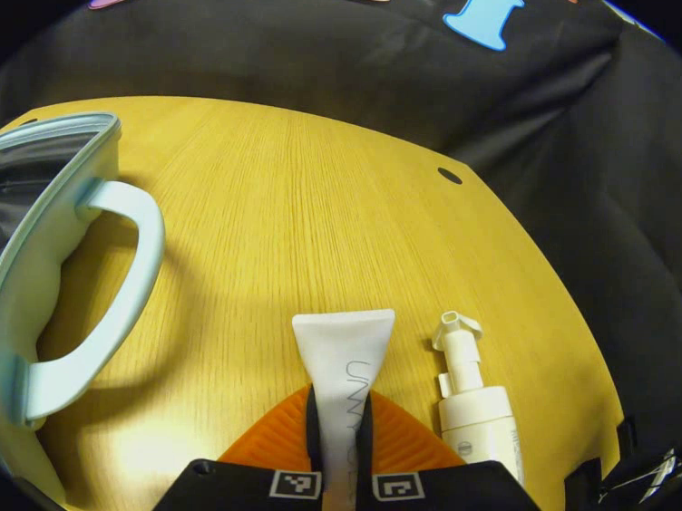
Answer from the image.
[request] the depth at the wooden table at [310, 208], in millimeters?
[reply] 272 millimeters.
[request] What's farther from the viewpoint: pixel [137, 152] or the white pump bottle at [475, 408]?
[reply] Pixel [137, 152].
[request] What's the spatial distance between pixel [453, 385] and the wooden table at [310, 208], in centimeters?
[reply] 21.0 centimeters.
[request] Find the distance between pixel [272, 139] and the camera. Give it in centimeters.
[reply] 36.7 centimeters.
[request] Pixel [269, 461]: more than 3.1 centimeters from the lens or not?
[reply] Yes.
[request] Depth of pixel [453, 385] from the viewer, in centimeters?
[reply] 16.3 centimeters.
